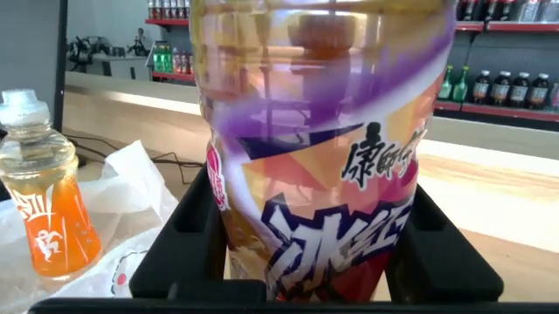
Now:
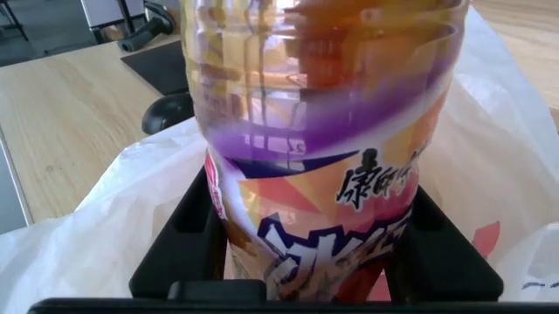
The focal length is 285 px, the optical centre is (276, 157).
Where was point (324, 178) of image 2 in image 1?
moved
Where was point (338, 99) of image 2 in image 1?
moved
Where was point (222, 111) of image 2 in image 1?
moved
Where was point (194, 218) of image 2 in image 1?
on the gripper
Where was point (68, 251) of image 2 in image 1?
out of view
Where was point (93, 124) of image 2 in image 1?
out of view
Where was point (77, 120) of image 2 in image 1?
out of view
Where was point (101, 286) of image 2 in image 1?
out of view
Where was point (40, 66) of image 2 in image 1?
out of view
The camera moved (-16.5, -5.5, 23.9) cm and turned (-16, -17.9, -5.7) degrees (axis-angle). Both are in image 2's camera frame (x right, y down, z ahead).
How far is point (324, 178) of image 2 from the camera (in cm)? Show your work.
Same point in image 1: it moved, so can't triangulate
Estimated depth ≈ 6.2 cm
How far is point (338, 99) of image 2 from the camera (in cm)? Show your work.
Same point in image 1: it moved, so can't triangulate
Estimated depth ≈ 5.5 cm
